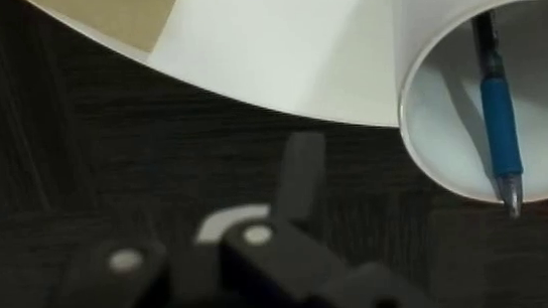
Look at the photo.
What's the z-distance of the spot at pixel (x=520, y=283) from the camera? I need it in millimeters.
1547 millimeters or so.
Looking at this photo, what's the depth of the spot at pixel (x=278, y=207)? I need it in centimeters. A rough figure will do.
Looks like 13 centimeters.
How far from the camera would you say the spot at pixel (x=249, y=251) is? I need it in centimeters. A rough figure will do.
The depth is 11 centimeters.
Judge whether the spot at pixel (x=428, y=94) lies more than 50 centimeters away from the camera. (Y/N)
N
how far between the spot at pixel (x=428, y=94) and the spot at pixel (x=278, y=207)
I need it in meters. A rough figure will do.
0.15 meters
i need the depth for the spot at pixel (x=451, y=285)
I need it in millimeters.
That's 1556 millimeters.
